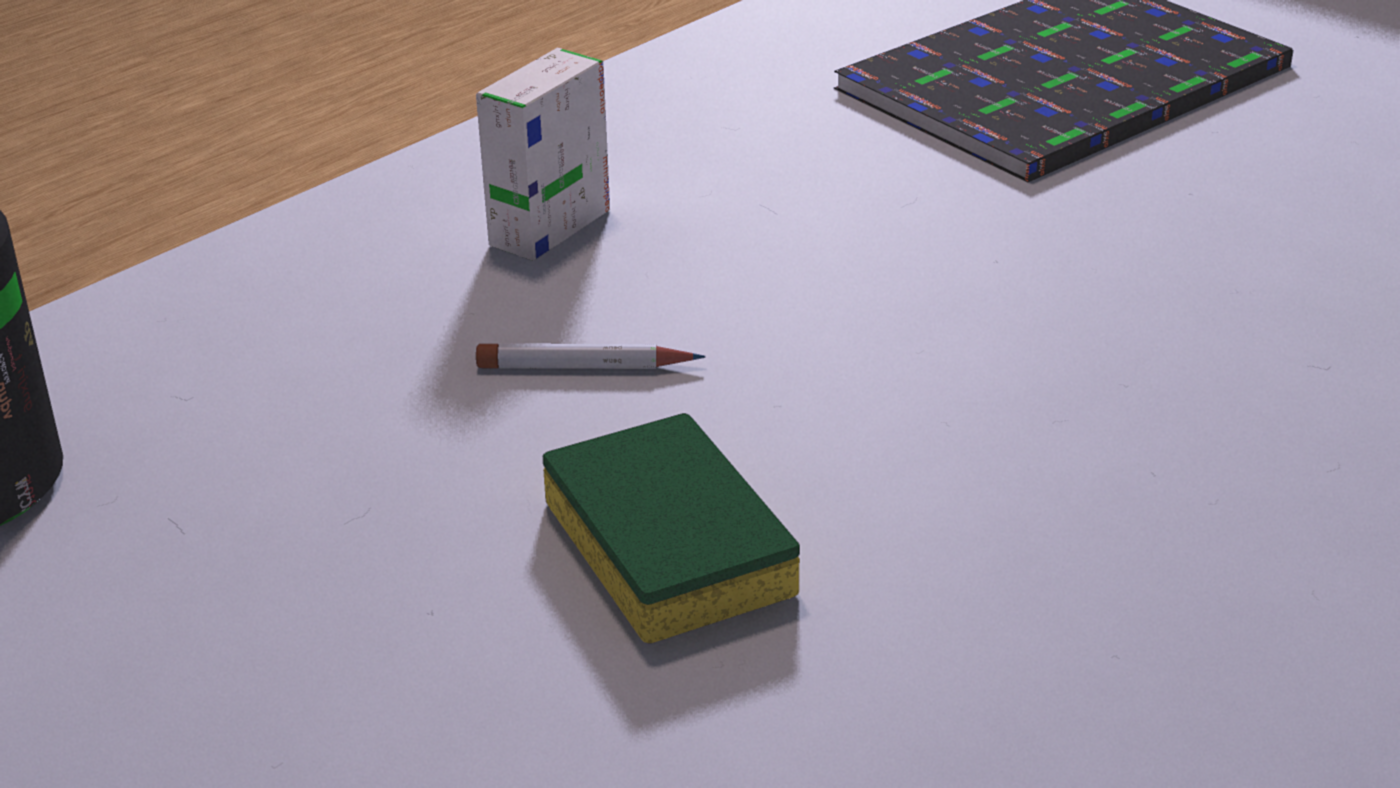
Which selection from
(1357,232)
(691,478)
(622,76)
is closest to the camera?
(691,478)

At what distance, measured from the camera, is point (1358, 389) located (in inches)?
35.94

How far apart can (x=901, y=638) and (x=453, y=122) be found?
2.50 meters

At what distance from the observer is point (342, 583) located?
0.81 m

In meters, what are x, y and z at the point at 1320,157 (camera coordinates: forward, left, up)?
(1.104, -0.344, 0.131)

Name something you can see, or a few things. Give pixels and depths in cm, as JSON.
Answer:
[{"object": "book", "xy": [1060, 77], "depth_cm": 116.8}, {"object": "marker", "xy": [579, 356], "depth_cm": 93.0}]

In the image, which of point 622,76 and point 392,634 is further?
point 622,76

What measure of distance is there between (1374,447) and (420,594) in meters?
0.42

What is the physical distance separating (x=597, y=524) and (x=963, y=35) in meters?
0.54

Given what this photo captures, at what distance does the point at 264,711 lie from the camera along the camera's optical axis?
0.74m

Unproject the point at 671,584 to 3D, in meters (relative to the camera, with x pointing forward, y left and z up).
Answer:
(0.762, 0.011, -0.073)

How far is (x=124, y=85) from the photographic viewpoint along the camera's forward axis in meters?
3.30

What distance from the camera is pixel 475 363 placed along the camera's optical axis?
0.94 meters

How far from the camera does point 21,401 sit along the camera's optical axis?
2.702 ft

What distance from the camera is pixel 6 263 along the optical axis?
0.80 meters

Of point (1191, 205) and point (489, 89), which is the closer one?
point (489, 89)

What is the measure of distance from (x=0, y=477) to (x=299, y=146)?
92.20 inches

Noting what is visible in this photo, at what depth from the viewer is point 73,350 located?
0.96m
